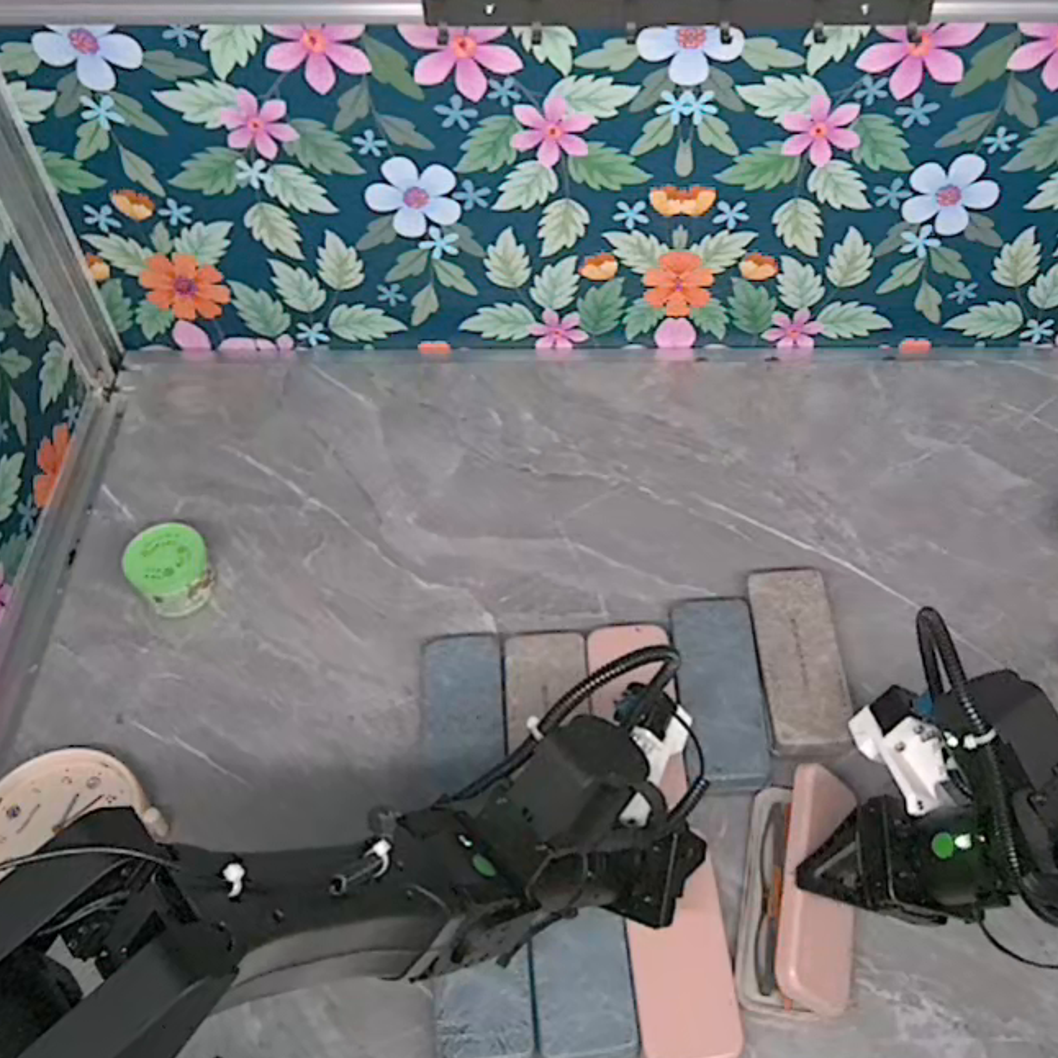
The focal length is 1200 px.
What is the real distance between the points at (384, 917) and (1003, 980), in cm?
49.2
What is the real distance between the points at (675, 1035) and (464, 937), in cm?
23.9
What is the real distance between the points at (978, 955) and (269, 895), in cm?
55.3
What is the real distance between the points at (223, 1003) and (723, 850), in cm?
51.9
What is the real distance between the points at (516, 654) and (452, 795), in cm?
25.2
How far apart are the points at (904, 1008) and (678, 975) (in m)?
0.16
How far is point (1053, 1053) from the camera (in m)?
0.81
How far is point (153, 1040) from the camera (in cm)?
43.8
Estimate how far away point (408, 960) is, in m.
0.60
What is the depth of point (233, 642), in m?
1.02
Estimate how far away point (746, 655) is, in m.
0.97
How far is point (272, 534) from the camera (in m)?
1.09
